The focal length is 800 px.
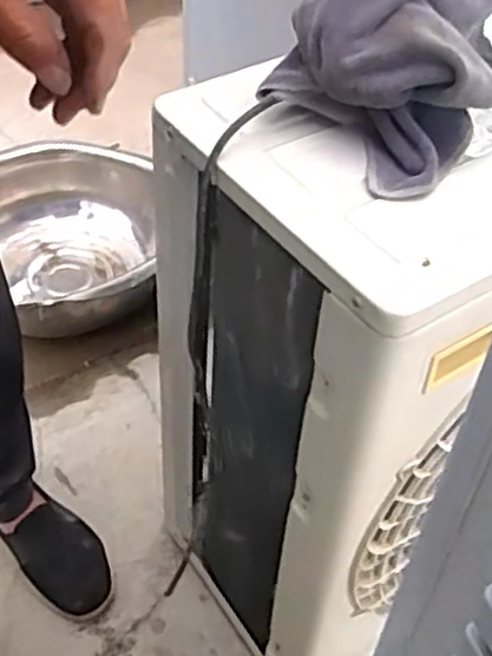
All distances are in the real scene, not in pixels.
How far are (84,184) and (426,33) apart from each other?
1009 millimetres

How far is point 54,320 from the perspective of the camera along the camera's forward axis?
1.274 meters

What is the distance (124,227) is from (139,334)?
27.2cm

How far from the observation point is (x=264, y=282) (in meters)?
0.616

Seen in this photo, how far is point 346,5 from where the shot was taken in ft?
1.865

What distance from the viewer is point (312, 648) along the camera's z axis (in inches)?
33.98

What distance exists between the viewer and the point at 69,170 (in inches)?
58.04

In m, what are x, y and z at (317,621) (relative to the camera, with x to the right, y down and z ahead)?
(0.069, 0.282, 0.803)

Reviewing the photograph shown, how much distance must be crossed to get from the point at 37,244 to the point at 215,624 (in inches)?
32.51

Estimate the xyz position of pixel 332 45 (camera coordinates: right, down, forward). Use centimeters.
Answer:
(6.2, -20.4, 56.4)

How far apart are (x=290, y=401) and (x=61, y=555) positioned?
0.538 metres

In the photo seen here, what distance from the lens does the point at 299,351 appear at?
1.985ft

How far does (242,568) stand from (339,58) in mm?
601

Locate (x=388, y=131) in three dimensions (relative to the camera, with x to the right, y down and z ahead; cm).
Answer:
(10.5, -14.7, 58.7)

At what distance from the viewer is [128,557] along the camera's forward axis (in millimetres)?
1122

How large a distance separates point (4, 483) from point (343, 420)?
1.974 feet

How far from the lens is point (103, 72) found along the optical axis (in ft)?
1.309

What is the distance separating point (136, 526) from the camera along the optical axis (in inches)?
45.44
